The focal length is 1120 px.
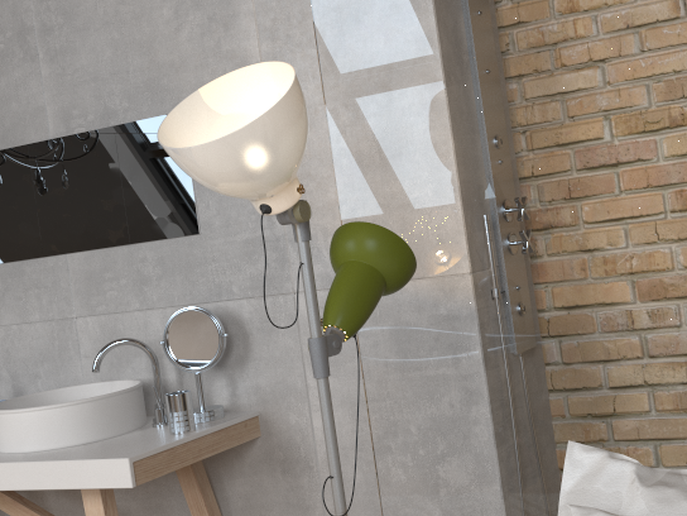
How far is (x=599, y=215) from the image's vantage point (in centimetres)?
215

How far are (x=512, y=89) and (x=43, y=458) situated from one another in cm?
171

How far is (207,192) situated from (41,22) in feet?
2.82

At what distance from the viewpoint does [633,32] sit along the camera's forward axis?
2.08 m

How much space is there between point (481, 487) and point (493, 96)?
81cm

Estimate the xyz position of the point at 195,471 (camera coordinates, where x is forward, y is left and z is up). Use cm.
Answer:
(345, 44, -64)

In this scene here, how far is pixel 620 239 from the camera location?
2.13 meters

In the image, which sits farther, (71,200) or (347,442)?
(71,200)

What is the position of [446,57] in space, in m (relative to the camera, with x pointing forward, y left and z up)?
(2.29, -0.21, 0.41)

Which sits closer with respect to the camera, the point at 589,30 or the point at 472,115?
the point at 589,30

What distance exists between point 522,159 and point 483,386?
1.56 ft

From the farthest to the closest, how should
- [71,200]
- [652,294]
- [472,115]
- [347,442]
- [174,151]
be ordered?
[71,200], [347,442], [472,115], [652,294], [174,151]

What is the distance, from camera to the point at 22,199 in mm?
3826

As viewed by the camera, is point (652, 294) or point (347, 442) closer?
point (652, 294)

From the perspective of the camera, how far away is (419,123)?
7.67 ft

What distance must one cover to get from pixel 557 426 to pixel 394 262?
47cm

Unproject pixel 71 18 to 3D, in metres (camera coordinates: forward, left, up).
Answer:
(3.65, 0.87, 0.77)

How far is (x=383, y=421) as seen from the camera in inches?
96.5

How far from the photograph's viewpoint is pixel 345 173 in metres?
2.44

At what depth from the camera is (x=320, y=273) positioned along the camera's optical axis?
10.7 ft

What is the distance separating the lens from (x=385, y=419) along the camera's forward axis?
2.45 m

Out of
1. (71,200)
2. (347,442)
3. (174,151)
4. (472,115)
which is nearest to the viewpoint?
(174,151)

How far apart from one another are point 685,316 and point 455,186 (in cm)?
54
